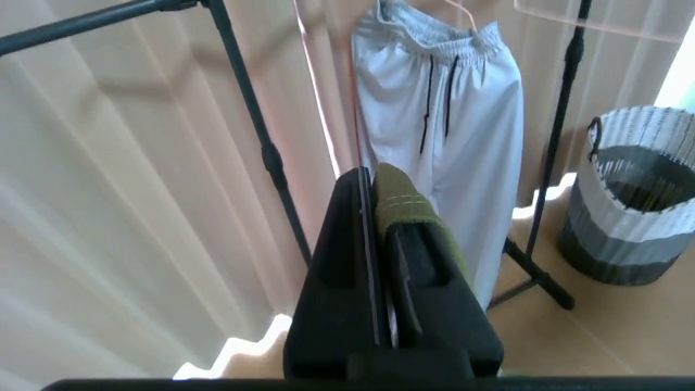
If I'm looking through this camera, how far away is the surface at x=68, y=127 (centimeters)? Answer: about 67.2 centimeters
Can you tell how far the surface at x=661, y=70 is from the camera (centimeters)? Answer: about 123.8 centimeters
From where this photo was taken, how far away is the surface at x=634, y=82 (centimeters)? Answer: about 122.8 centimeters
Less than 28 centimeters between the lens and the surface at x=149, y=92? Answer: nope
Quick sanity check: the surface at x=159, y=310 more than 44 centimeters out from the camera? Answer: yep
